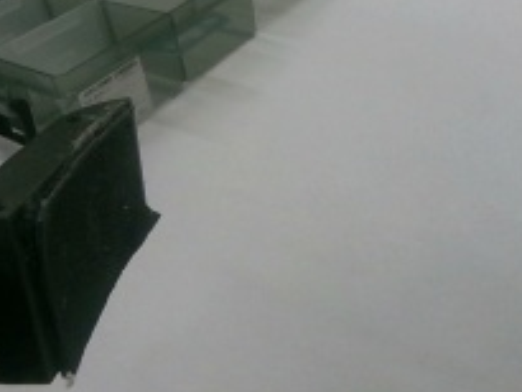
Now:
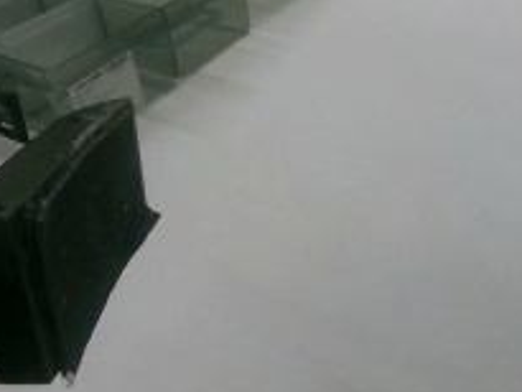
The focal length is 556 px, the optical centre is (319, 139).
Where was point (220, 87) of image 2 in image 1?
[227, 91]
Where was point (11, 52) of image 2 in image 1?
[21, 58]
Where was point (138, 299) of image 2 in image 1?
[151, 302]
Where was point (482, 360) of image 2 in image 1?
[492, 360]
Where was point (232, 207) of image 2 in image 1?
[242, 210]
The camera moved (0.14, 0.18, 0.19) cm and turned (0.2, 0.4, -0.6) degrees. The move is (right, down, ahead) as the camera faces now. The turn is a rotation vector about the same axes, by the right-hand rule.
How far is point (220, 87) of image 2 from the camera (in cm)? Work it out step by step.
Same point in image 1: (227, 91)
Lens distortion: small
Without the rotation = (227, 91) rotated by (-0.2, -0.4, 0.6) degrees = (224, 92)
Disparity in y = 92 - 87 = 5 px, too small to triangulate
Depth ≈ 27.7 cm
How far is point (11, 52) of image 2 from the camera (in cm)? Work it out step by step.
Same point in image 1: (21, 58)
Lens distortion: small
Without the rotation = (21, 58) rotated by (-0.2, -0.4, 0.6) degrees = (17, 57)
Disparity in x = 17 - 11 = 6 px, too small to triangulate
Depth ≈ 24.8 cm
